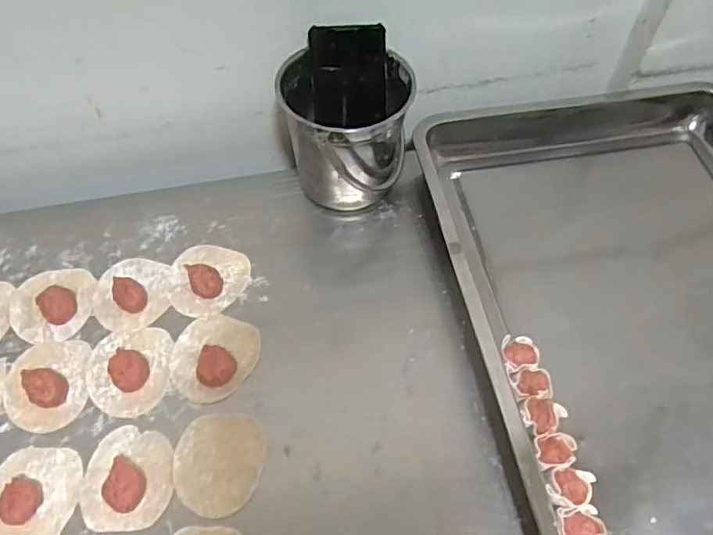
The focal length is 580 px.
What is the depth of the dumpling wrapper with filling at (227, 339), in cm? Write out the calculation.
Edges: (169, 359), (259, 359)
Physical size ~ 8.3 cm
Size in pixels = 259 - 169 = 90 px
Depth = focal length * physical size / size in pixels = 580 * 8.3 / 90 = 53.5 cm
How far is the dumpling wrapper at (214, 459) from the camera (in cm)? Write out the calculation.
Edges: (219, 413), (219, 518)
Physical size ~ 8.9 cm
Size in pixels = 518 - 413 = 105 px
Depth = focal length * physical size / size in pixels = 580 * 8.9 / 105 = 49.2 cm
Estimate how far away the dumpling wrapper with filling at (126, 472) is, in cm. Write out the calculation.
Edges: (128, 424), (127, 531)
Physical size ~ 8.8 cm
Size in pixels = sqrt((128 - 127)**2 + (531 - 424)**2) = 107 px
Depth = focal length * physical size / size in pixels = 580 * 8.8 / 107 = 47.7 cm
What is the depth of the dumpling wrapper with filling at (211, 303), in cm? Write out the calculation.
Edges: (170, 280), (251, 280)
Physical size ~ 8.2 cm
Size in pixels = 251 - 170 = 81 px
Depth = focal length * physical size / size in pixels = 580 * 8.2 / 81 = 58.7 cm
